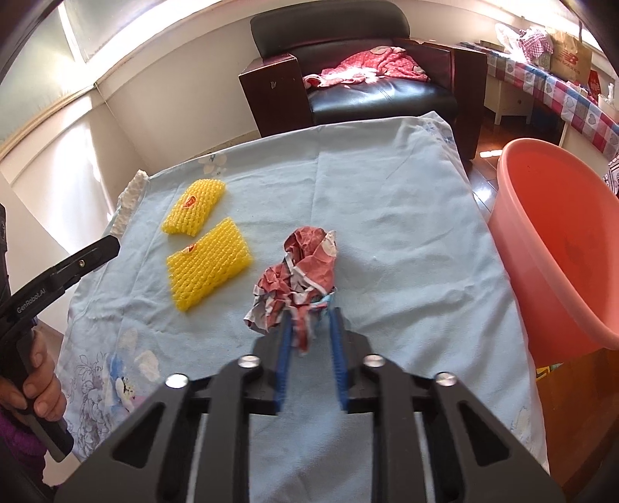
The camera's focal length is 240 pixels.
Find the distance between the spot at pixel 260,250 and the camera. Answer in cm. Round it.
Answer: 20 cm
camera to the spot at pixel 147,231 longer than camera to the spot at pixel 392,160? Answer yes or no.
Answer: yes
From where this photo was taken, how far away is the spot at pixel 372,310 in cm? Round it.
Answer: 14 cm
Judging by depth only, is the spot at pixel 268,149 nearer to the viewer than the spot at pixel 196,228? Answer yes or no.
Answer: no
